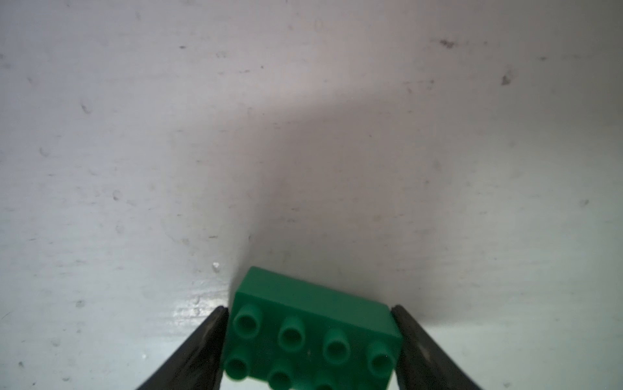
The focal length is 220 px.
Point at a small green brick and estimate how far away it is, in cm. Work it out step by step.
Pixel: (310, 337)
Endpoints: (229, 319), (394, 366)
Span in pixels = √((394 - 229)² + (366 - 319)²) = 172 px
Actual span ≈ 6.1 cm
Distance from the camera = focal length × actual span / span in pixels = 220 × 6.1 / 172 = 7.8 cm
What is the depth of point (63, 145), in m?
0.086
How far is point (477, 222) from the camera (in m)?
0.098
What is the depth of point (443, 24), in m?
0.087
